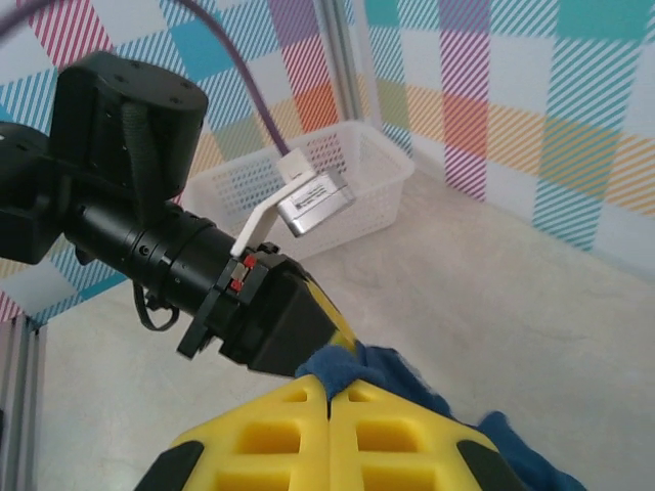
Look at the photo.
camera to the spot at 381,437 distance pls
7.1 cm from the camera.

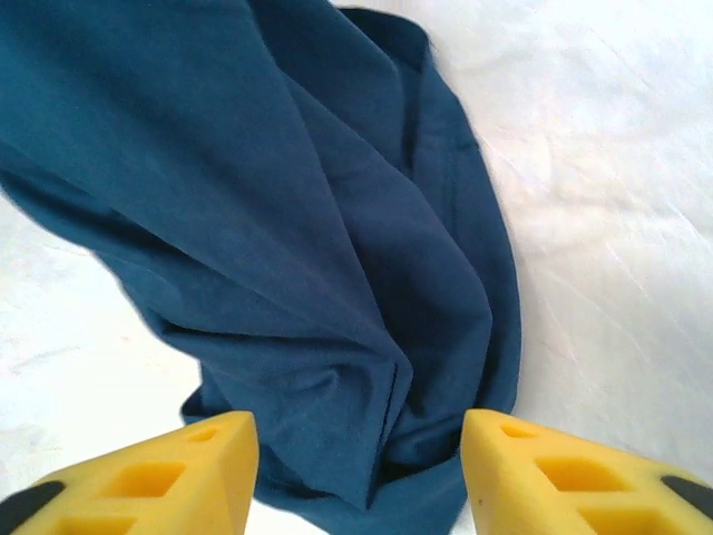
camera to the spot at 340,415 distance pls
17.4 cm from the camera.

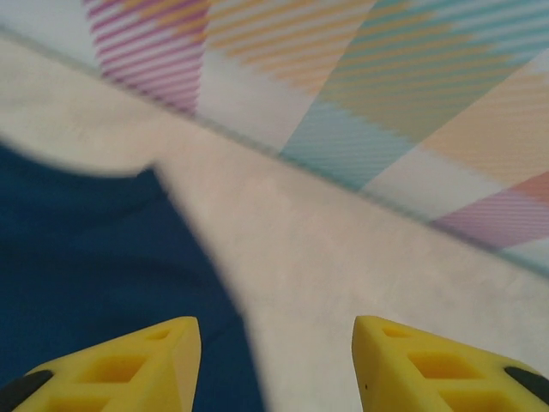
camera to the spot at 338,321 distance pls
27.9 cm from the camera.

